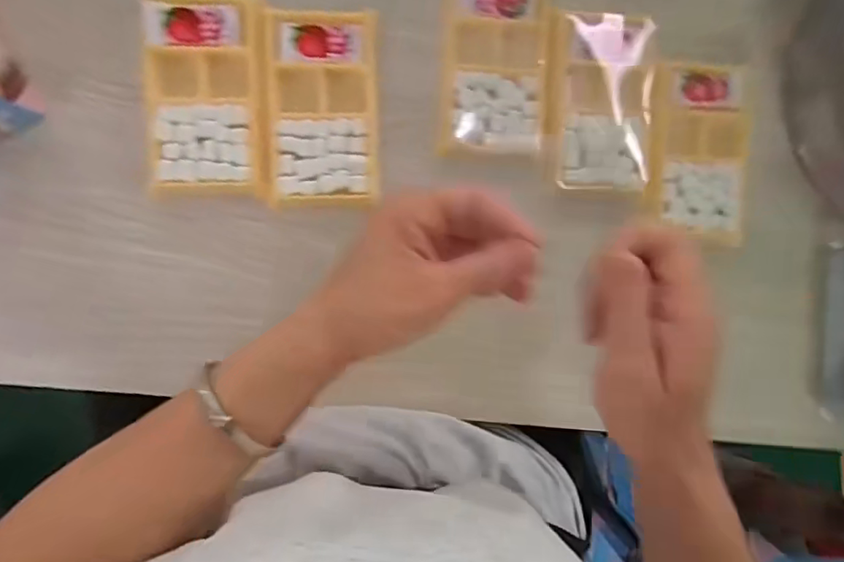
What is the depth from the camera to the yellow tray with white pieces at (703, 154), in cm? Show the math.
Opposite edges: (713, 64), (700, 237)
Physical size parallel to the image plane ~ 13.0 cm
Apparent size = sqrt((713 - 700)**2 + (237 - 64)**2) = 173 px
Focal length ~ 550 px
Distance = focal length * physical size / apparent size = 550 * 13.0 / 173 = 41.3 cm
